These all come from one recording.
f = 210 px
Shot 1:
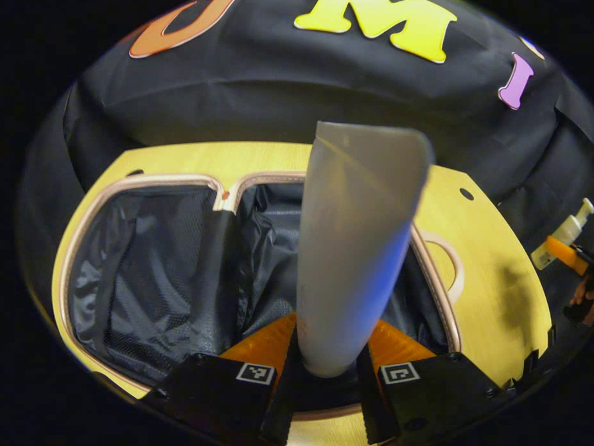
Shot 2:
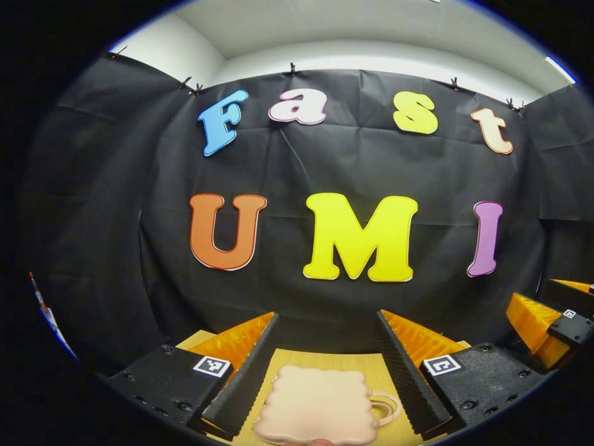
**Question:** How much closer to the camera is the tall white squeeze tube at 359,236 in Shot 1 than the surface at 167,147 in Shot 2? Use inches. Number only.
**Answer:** 25.5

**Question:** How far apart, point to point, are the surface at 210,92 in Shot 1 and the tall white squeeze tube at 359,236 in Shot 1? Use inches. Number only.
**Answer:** 17.8

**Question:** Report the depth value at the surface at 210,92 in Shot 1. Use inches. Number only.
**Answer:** 12.3

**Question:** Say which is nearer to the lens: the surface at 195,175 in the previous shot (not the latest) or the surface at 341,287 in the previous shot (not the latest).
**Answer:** surface at 341,287 in the previous shot (not the latest)

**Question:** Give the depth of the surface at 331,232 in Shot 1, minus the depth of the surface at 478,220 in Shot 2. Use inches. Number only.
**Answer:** -15.7

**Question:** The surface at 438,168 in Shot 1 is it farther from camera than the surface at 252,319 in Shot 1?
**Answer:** Yep

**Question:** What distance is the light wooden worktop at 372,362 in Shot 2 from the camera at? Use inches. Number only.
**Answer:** 19.0

